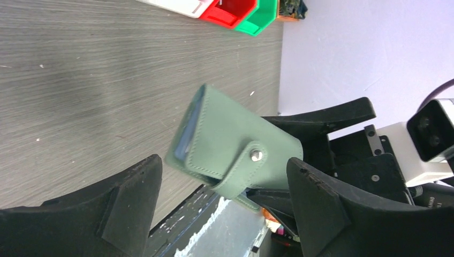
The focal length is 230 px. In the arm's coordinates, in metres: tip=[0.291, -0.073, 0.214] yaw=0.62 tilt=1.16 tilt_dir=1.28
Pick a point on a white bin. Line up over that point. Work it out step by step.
White bin: pixel (194, 10)
Spot straight below the gripper: (204, 153)
Offset right in the picture ≈ 0.194 m (as if seen from straight overhead; perspective puts the point's pixel left of the landing spot)
Offset up in the picture ≈ 0.138 m
Picture right, in the arm's axes = (cos(yaw), sin(yaw)) = (cos(0.62), sin(0.62)) = (0.814, 0.581)
Picture up, in the arm's axes = (-sin(yaw), cos(yaw)) = (-0.581, 0.814)
Move = offset right × picture right + offset up × picture up = 0.194 × (0.814, 0.581) + 0.138 × (-0.581, 0.814) = (0.078, 0.225) m
Goal = tip + move = (0.291, -0.073) + (0.078, 0.225) = (0.369, 0.152) m
Length of the move = √(0.078² + 0.225²) = 0.238 m
Lined up before moving (within 0.02 m)? 0.238 ≥ 0.02, so no
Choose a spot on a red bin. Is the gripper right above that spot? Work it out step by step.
Red bin: pixel (227, 12)
Spot straight below the gripper: (204, 153)
Offset right in the picture ≈ 0.284 m
Offset up in the picture ≈ 0.151 m
Picture right, in the arm's axes = (cos(yaw), sin(yaw)) = (cos(0.62), sin(0.62)) = (0.814, 0.581)
Picture up, in the arm's axes = (-sin(yaw), cos(yaw)) = (-0.581, 0.814)
Move = offset right × picture right + offset up × picture up = 0.284 × (0.814, 0.581) + 0.151 × (-0.581, 0.814) = (0.143, 0.288) m
Goal = tip + move = (0.291, -0.073) + (0.143, 0.288) = (0.434, 0.215) m
Length of the move = √(0.143² + 0.288²) = 0.322 m
Lined up (within 0.02 m)? 0.322 ≥ 0.02, so no
